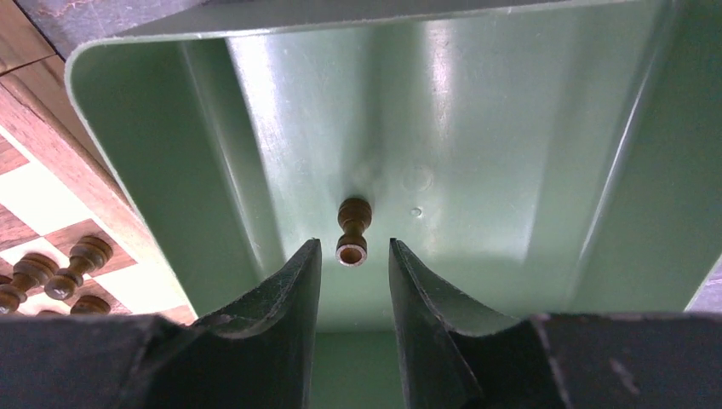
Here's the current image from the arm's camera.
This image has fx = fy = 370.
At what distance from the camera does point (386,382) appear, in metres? 0.210
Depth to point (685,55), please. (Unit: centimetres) 12.3
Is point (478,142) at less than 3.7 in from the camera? No.
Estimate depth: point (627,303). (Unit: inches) 6.3
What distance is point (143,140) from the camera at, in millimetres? 113
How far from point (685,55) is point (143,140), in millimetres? 180
